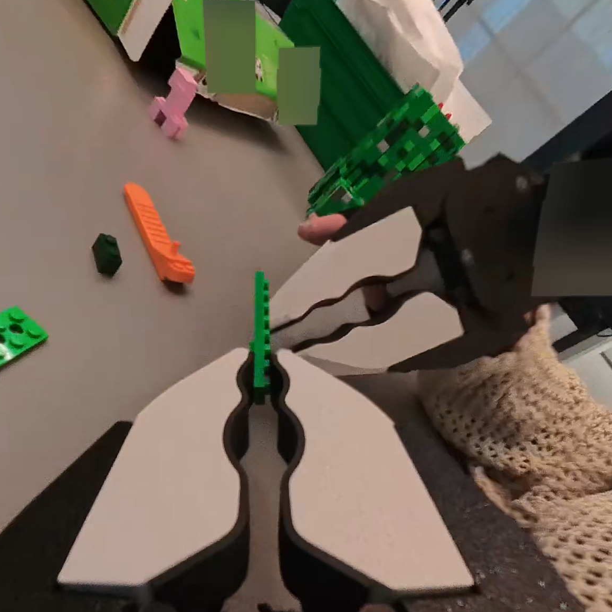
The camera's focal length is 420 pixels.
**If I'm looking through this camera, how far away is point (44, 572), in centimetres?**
Roughly 5.4 cm from the viewpoint.

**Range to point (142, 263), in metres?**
I'd say 0.225 m.

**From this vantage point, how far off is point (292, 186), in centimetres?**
About 50.0 cm.

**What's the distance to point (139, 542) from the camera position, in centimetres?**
6.0 cm from the camera.

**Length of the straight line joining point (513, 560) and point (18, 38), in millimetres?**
Roughly 355 mm.

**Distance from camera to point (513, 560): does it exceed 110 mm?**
No

